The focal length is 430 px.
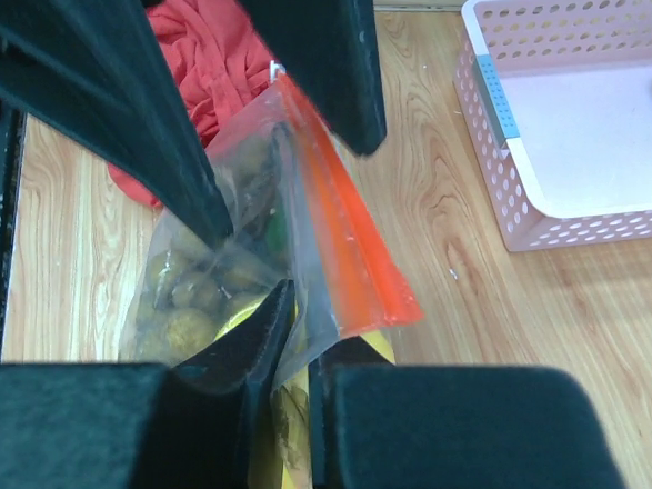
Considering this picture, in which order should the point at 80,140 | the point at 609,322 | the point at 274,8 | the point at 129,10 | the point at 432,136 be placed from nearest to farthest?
1. the point at 129,10
2. the point at 80,140
3. the point at 274,8
4. the point at 609,322
5. the point at 432,136

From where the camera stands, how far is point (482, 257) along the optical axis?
0.356 metres

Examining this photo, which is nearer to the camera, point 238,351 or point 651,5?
point 238,351

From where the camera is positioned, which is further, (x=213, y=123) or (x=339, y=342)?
(x=213, y=123)

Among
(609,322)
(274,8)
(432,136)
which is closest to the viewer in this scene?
(274,8)

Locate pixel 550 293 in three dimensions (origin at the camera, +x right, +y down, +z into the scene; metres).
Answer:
(0.178, 0.039, 0.344)

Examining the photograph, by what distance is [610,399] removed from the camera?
313 millimetres

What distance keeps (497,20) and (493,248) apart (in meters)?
0.201

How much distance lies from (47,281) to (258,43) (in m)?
0.271

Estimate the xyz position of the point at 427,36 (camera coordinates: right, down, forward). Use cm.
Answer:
(10.8, -22.2, 45.6)

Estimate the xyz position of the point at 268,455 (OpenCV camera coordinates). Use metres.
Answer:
(-0.010, 0.036, 0.074)

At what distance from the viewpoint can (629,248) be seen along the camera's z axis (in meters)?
0.360

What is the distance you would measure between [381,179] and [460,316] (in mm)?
134

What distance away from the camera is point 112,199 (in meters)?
0.372

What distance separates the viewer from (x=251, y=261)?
173mm

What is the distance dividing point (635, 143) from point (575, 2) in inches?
5.46

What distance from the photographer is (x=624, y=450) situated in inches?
11.82

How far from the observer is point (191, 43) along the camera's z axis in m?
0.378

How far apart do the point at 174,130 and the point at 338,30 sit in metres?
0.058

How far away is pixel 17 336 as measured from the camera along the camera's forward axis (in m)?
0.325

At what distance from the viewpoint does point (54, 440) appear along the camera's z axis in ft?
0.098

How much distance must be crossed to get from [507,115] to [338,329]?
0.923ft
